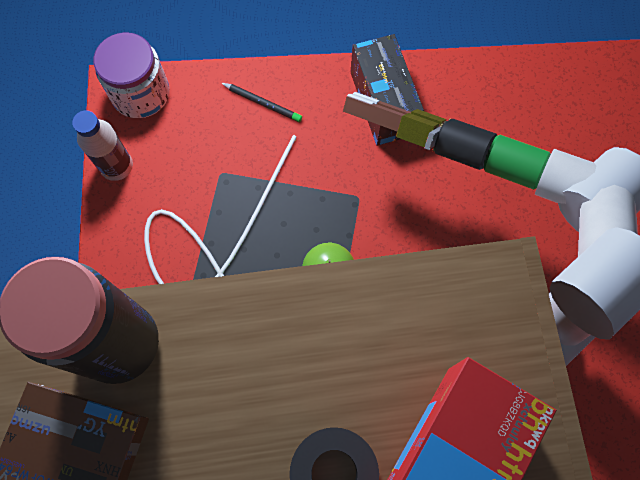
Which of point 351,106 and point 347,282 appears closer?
point 347,282

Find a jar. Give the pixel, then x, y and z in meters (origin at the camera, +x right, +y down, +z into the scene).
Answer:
(131, 75), at (-0.249, -0.218, 0.889)

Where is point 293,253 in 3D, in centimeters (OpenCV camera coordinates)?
(-3.6, 1.8, 91.5)

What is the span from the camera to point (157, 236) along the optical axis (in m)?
0.92

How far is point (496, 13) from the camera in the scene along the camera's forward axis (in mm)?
2066

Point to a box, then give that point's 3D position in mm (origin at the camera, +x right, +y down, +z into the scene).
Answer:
[383, 79], at (86, -218, 912)

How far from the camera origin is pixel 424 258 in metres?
0.53

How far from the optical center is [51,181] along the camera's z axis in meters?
1.90

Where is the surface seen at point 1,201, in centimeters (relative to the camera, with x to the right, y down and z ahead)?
(-89.2, -10.8, 188.3)

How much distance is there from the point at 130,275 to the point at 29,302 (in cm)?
53.8

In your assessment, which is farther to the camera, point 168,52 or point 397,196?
point 168,52

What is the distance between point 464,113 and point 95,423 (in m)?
0.70

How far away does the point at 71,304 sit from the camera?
376 mm

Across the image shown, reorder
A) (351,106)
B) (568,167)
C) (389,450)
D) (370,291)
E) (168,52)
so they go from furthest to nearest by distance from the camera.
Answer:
(168,52)
(351,106)
(568,167)
(370,291)
(389,450)

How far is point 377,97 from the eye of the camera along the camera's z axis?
2.966 ft

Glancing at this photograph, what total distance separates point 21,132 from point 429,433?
183.7 centimetres

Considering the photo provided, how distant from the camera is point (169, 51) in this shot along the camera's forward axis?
202.6cm

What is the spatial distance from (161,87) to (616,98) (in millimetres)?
659

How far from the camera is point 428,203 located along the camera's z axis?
3.076ft
